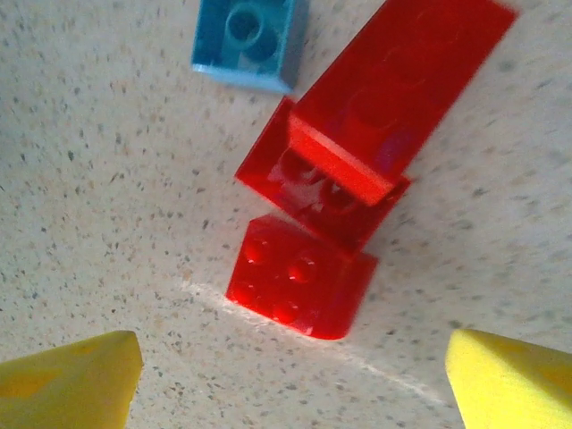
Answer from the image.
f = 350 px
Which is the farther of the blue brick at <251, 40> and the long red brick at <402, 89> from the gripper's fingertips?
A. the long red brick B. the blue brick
B
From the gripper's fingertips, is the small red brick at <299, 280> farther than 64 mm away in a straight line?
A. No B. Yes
A
